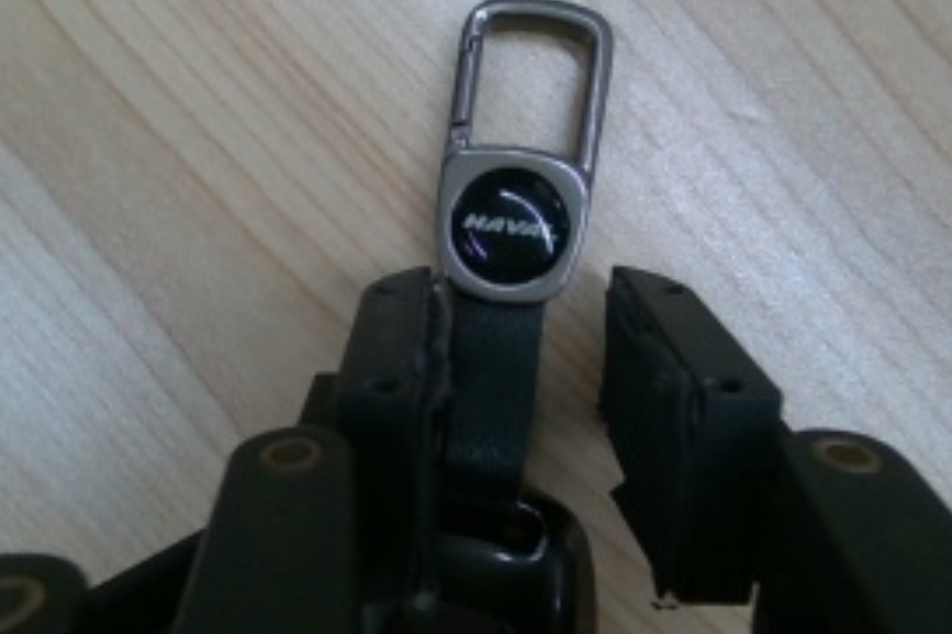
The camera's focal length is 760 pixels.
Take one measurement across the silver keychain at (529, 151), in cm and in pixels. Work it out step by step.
True size: about 2.0 cm
Edges: (449, 140), (591, 160)
Size in the image = sqrt((591 - 449)^2 + (160 - 140)^2) = 143 px
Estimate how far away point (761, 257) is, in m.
0.112
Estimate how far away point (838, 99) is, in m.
0.112
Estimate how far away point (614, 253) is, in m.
0.112
